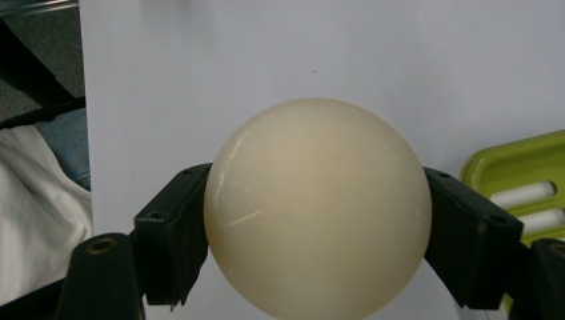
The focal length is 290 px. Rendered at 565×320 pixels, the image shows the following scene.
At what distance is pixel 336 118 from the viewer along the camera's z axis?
70 millimetres

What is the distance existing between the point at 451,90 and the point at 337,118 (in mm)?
176

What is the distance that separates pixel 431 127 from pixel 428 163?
0.026 m

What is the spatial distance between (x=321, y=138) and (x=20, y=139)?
0.409 meters

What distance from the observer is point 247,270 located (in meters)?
0.065

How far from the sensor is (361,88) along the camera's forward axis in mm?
207

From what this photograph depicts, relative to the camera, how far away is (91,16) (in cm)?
23.1

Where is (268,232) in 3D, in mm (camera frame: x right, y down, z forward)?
(-3, 16, 64)

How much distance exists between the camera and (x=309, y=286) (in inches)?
2.46

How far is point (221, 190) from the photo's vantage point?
7.0cm

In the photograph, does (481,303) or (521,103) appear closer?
(481,303)

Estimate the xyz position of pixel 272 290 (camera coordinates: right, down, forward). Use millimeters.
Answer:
(-2, 29, 64)

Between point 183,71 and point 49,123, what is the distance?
251 mm

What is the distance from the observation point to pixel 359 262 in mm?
62

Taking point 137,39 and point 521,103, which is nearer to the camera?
point 521,103

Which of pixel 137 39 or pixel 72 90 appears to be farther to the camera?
pixel 72 90

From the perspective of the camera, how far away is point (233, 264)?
0.067 meters

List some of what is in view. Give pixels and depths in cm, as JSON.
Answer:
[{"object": "cream soap", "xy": [317, 207], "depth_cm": 6.3}]
